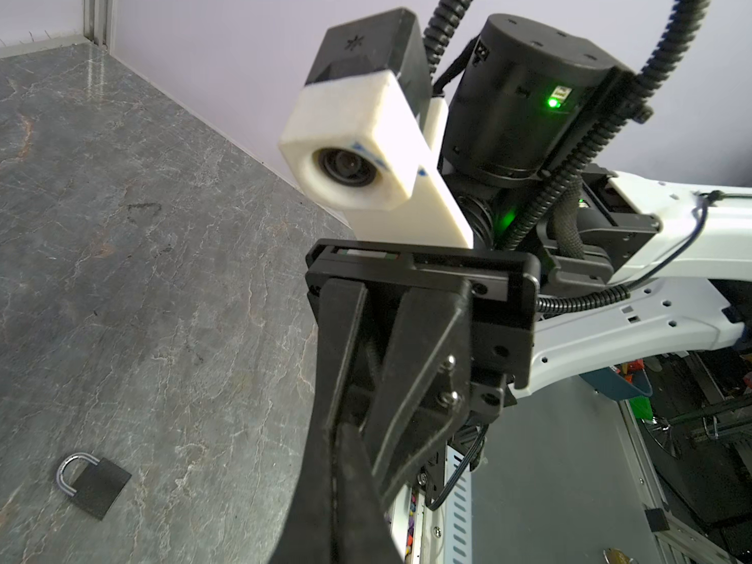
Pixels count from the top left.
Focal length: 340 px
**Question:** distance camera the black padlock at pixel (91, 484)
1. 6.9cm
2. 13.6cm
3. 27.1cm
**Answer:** 3

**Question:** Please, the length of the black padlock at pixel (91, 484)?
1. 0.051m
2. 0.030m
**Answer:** 1

